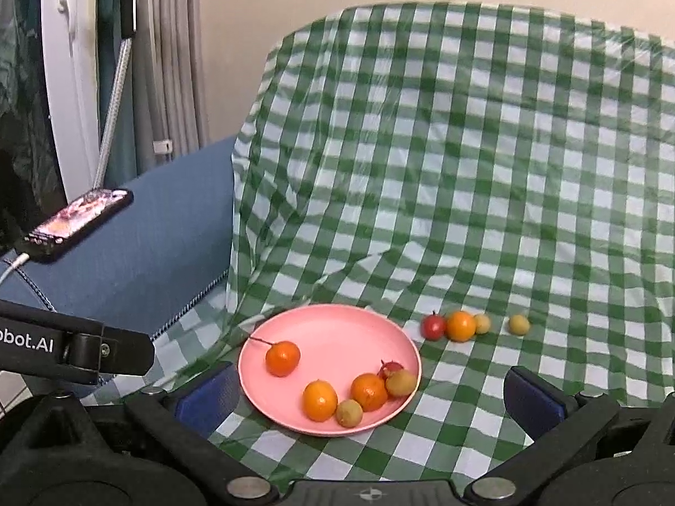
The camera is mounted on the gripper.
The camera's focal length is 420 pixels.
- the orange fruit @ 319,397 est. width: 3 centimeters
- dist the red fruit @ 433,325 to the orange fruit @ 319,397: 19 centimeters
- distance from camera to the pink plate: 50 centimeters
